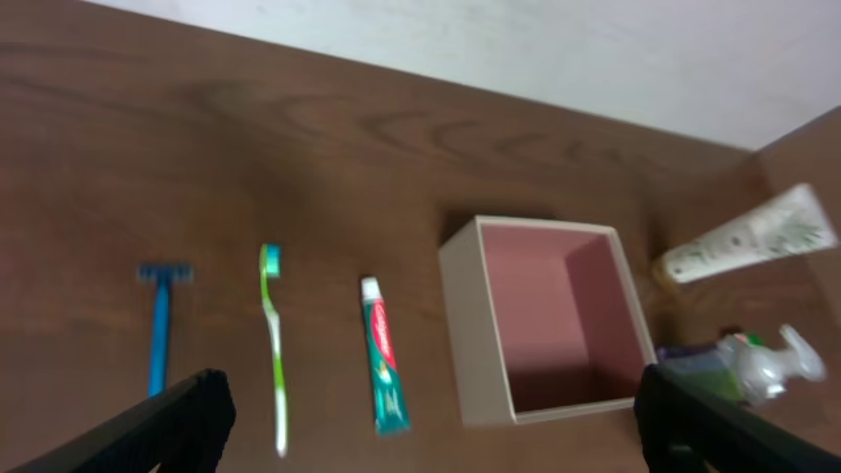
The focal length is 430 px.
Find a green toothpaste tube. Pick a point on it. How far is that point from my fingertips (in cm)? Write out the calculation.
Where the fingertips would meet: pixel (419, 388), depth ≈ 9.5 cm
Green toothpaste tube: pixel (392, 422), depth ≈ 40.0 cm
Ahead = object depth - fingertip depth = 40.0 - 9.5 = 30.5 cm
Right of the fingertips ≈ -2.9 cm
Down from the fingertips ≈ 14.0 cm
Distance = sqrt(ahead^2 + right^2 + down^2) = sqrt(30.5^2 + (-2.9)^2 + 14.0^2) = 33.7 cm
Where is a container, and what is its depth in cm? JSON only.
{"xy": [553, 352], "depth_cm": 51.3}
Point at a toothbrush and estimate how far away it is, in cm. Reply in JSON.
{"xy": [270, 251], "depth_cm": 41.9}
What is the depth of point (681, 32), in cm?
59.1
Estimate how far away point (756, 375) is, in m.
0.45
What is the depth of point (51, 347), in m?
0.33
